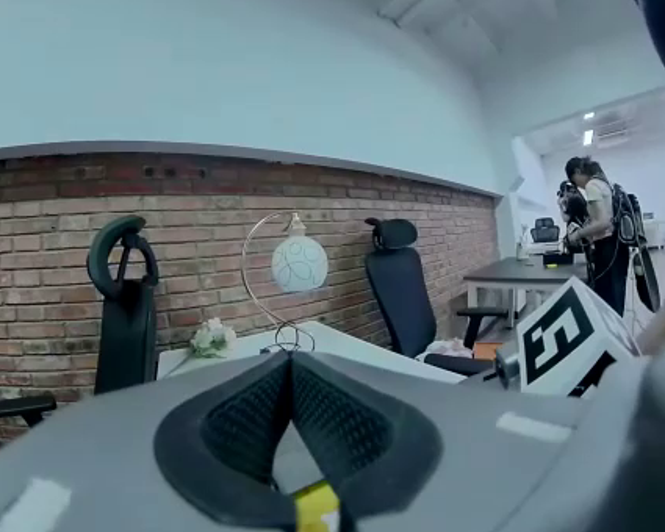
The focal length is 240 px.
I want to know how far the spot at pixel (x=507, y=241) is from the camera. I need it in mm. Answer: The depth is 2673 mm.
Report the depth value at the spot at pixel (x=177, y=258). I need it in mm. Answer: Depth: 714 mm.
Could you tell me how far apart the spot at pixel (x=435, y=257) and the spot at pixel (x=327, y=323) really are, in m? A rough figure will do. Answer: Looks like 1.04 m.
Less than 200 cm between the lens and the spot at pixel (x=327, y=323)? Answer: yes
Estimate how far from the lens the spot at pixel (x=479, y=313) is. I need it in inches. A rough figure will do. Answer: 48 in from the camera.
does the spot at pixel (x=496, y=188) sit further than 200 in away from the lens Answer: no
